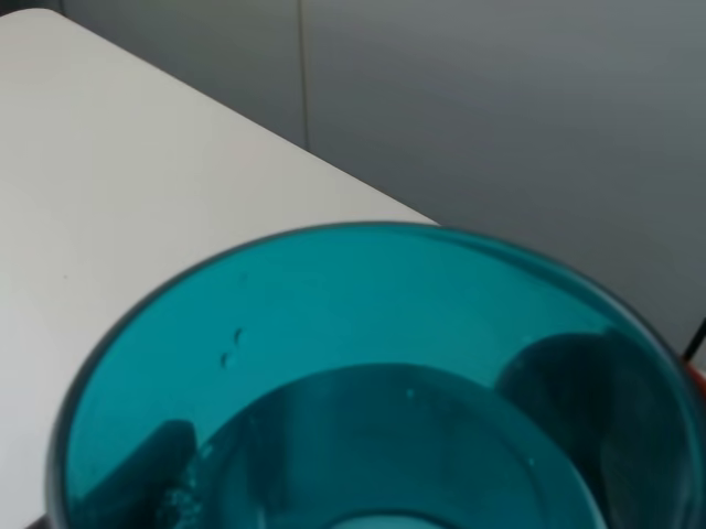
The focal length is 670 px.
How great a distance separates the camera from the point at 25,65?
1.819 ft

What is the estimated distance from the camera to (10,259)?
0.411 m

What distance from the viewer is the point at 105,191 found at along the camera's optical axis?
45.4 centimetres

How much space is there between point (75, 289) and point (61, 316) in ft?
0.067

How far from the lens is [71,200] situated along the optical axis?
44.7cm

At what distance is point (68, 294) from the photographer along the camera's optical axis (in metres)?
0.394

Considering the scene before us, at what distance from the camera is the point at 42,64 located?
555 mm

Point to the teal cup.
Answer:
(364,386)

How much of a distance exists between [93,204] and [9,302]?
0.286 ft

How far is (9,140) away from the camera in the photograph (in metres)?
0.487

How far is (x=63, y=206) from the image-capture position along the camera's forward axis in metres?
0.443

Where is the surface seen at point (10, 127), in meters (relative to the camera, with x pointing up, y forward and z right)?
(0.102, 0.498, -0.253)

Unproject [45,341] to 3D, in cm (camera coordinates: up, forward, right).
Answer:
(-4.2, 37.3, -17.0)
